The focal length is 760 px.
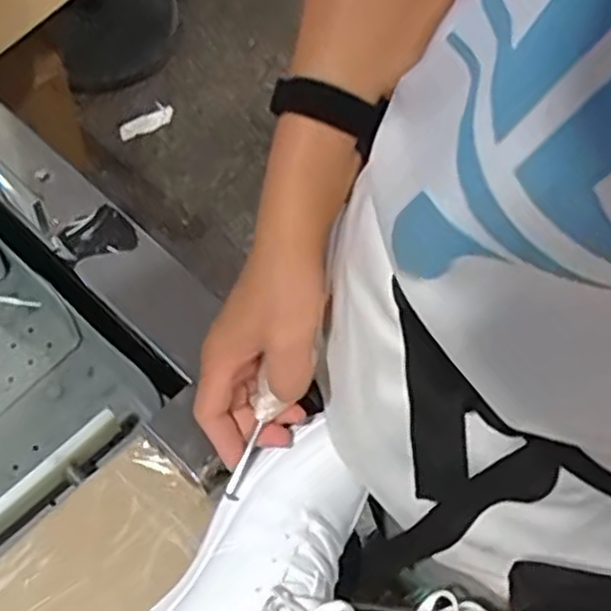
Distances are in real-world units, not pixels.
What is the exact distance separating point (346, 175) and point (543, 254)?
0.209m

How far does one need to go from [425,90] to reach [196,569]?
1.097 feet

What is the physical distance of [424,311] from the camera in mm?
381

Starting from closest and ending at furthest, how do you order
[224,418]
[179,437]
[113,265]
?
[224,418], [179,437], [113,265]

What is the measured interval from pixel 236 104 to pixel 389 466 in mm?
1432

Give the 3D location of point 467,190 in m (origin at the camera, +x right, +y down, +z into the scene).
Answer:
(0.064, -0.044, 0.326)

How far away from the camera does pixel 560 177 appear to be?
0.935 feet

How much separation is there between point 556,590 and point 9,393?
1.656ft

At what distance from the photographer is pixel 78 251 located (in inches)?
27.80

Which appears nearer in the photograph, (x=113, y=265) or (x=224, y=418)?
(x=224, y=418)

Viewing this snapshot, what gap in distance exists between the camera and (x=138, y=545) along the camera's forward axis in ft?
1.890

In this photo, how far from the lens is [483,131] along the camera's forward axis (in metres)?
0.306

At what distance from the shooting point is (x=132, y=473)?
1.968 ft

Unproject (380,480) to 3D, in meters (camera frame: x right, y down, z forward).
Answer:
(0.048, 0.116, 0.493)

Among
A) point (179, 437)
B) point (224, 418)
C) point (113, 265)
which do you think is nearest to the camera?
point (224, 418)

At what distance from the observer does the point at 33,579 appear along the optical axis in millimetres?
554

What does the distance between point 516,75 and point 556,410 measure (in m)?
0.151

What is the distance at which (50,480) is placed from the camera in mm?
612

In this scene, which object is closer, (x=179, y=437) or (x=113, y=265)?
(x=179, y=437)

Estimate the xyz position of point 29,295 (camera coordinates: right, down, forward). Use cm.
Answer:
(-27.5, -0.9, 73.5)

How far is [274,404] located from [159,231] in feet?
3.790

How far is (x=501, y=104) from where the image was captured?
0.295 meters
